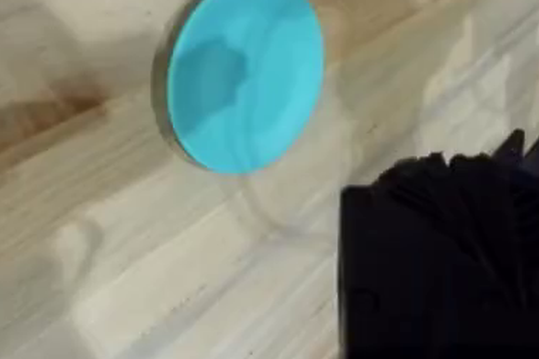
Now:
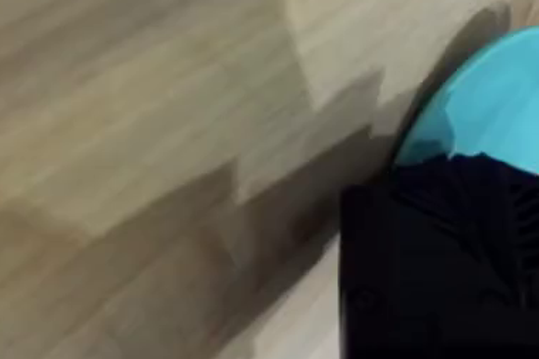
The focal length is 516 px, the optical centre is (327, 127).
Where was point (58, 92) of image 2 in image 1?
out of view
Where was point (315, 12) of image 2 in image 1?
out of view
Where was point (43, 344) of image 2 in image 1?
out of view
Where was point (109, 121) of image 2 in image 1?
out of view
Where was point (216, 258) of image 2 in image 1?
out of view
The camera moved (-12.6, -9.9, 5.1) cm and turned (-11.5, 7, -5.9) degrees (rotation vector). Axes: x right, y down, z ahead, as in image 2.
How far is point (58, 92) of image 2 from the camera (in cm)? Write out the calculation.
Same point in image 1: out of view, so can't triangulate
Estimated depth ~ 6.6 cm
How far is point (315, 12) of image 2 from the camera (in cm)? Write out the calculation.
Same point in image 1: out of view, so can't triangulate
Estimated depth ~ 10.4 cm
